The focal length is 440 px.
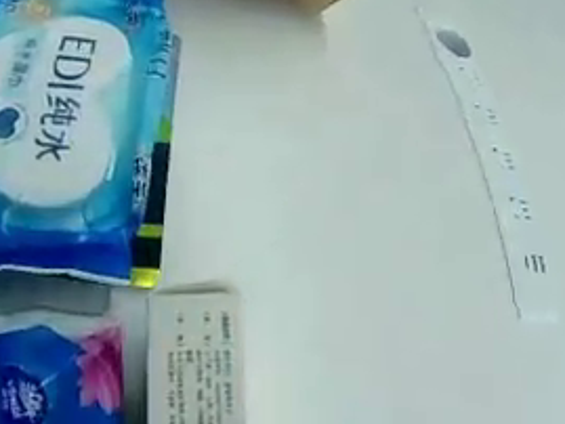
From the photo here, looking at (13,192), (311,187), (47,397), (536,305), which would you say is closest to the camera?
(47,397)

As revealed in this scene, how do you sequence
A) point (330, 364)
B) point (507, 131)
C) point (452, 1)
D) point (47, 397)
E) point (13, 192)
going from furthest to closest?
point (452, 1) → point (507, 131) → point (330, 364) → point (13, 192) → point (47, 397)

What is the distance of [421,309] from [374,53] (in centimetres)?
19.2

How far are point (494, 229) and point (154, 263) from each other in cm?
22.2

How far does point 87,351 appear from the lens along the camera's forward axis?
0.407 ft

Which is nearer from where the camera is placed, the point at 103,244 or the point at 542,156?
the point at 103,244

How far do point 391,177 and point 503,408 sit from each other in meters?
0.153

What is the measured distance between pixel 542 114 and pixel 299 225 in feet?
1.068

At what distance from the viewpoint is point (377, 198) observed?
9.83 inches

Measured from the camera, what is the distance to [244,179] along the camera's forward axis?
0.737ft

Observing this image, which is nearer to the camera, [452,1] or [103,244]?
[103,244]

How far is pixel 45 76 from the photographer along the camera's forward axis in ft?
0.572

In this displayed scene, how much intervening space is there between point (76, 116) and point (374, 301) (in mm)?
166

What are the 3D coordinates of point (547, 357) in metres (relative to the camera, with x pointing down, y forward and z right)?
(0.089, 0.249, 0.184)

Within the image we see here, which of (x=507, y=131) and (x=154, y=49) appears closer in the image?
(x=154, y=49)

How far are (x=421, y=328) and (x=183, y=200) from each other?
0.139 m

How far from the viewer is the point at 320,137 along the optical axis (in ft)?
0.839

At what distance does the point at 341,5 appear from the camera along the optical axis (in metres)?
0.337

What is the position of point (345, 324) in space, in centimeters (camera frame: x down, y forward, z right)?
(5.3, 20.7, 3.1)

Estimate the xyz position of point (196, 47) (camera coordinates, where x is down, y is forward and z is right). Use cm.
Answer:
(-10.4, 26.0, -5.0)

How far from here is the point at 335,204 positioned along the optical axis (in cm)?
23.7

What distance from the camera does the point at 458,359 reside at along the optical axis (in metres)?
0.222

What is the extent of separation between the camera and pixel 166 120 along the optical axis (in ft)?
0.672
